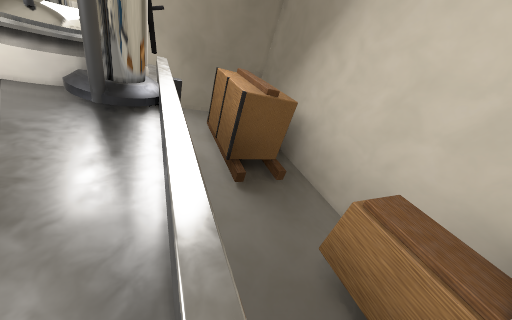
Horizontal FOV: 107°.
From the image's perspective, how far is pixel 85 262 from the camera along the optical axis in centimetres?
35.9

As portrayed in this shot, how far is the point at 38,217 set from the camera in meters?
0.40

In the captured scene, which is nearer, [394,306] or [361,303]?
[394,306]

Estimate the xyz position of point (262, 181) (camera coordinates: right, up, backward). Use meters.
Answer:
(0.074, -0.245, -2.190)

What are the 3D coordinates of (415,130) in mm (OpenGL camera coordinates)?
(1240, 229, -1491)

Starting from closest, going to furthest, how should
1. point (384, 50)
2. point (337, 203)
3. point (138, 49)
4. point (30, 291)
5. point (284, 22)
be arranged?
point (30, 291), point (138, 49), point (384, 50), point (337, 203), point (284, 22)

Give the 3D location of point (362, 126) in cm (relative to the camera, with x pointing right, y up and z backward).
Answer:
(103.5, 32.6, -186.4)

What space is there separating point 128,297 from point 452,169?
1847mm

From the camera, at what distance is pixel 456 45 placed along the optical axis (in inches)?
50.98

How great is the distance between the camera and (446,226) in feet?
4.37

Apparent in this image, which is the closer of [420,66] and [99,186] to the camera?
[99,186]

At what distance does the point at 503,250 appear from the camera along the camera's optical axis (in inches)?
43.91

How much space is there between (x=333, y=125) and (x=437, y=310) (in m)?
1.70

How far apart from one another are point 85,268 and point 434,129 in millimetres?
1960

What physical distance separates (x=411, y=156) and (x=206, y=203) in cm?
171.9

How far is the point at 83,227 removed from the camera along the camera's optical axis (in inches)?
16.14

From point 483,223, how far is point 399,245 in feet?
2.46

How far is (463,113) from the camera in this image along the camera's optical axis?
1.26 metres

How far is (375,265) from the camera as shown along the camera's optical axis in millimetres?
1024

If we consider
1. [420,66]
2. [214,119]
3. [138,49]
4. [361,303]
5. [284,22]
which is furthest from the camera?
[284,22]

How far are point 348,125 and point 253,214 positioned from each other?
1.33 metres

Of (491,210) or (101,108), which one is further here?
(491,210)

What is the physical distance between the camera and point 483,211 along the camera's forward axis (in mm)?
1184
